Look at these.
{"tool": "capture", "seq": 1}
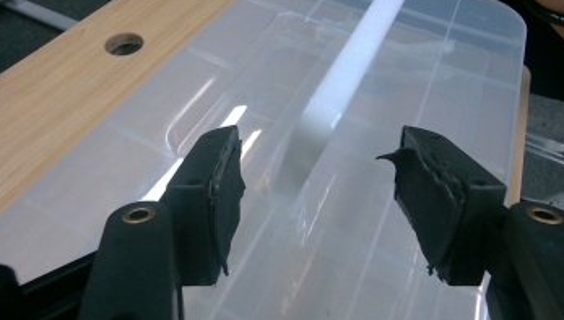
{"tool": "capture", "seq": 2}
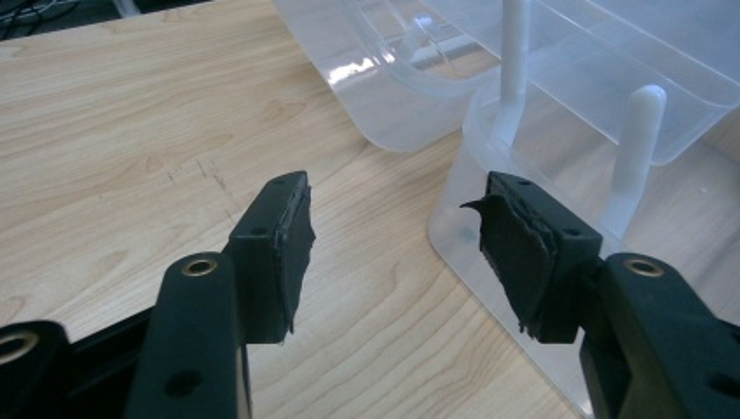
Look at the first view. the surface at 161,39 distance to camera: 49 cm
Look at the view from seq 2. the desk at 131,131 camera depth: 28 cm
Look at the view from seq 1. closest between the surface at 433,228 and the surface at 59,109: The surface at 433,228
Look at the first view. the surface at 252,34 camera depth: 48 cm
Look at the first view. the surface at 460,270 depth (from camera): 8 cm
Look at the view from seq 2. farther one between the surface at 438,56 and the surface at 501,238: The surface at 438,56
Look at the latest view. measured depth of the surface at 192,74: 32 cm
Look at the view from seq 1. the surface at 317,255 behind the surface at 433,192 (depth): 23 cm
